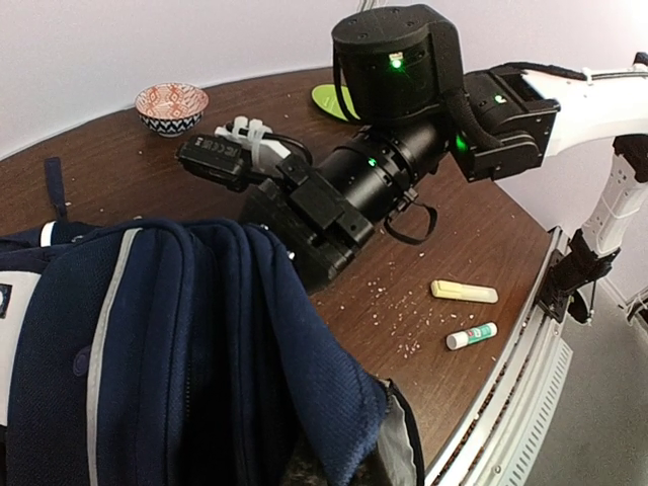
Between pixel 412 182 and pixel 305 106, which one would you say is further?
pixel 305 106

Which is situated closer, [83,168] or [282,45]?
[83,168]

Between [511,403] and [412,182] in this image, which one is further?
[511,403]

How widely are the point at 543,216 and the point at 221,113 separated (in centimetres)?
75.6

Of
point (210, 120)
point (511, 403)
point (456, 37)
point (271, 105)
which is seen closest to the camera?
point (456, 37)

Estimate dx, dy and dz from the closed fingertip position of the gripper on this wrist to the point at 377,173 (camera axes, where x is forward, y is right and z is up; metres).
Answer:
(0.114, 0.027, 0.102)

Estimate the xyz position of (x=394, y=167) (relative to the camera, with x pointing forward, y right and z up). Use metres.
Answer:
(0.211, 0.039, 0.054)

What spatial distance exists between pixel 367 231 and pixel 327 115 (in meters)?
0.547

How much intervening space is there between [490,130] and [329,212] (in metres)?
0.121

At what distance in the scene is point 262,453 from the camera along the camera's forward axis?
93mm

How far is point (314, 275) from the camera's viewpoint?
181 mm

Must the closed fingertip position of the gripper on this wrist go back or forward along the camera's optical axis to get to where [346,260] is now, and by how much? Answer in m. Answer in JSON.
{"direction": "forward", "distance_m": 0.094}

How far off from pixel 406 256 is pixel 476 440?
269 mm

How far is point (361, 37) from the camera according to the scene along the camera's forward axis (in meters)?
0.156

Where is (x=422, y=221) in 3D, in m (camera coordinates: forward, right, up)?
(0.542, 0.147, 0.052)

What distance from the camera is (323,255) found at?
0.593 ft

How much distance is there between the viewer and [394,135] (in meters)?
0.209

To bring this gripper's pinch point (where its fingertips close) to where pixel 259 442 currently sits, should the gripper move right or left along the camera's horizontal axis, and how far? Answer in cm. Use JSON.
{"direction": "left", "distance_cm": 2.4}

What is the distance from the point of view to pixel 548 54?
0.542 m

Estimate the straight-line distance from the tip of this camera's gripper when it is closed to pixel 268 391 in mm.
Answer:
25

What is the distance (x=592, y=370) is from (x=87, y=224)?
0.822m

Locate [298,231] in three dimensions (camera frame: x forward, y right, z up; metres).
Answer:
(0.180, -0.018, 0.011)

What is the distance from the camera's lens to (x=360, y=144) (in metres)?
0.213

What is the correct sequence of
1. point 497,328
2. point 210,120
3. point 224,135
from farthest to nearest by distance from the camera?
point 210,120 > point 497,328 > point 224,135

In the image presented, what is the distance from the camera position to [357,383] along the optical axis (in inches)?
3.34

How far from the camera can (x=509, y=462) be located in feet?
1.076

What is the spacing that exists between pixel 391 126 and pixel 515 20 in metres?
0.660
